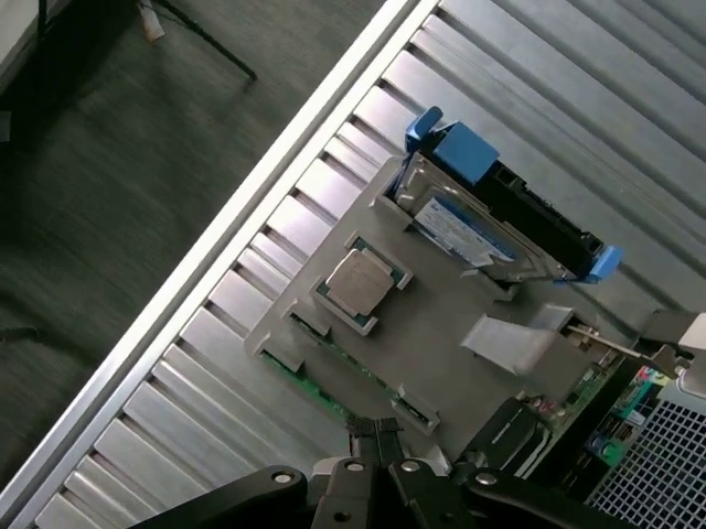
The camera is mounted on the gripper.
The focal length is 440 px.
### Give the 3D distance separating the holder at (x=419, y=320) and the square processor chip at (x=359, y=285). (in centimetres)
approx. 5.9 cm

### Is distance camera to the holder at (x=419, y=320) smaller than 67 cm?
yep

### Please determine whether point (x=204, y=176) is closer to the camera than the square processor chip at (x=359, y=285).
nope

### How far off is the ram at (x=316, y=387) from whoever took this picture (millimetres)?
approx. 346 mm

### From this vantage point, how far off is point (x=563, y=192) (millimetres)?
approx. 367 mm

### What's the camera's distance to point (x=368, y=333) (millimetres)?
approx. 356 mm

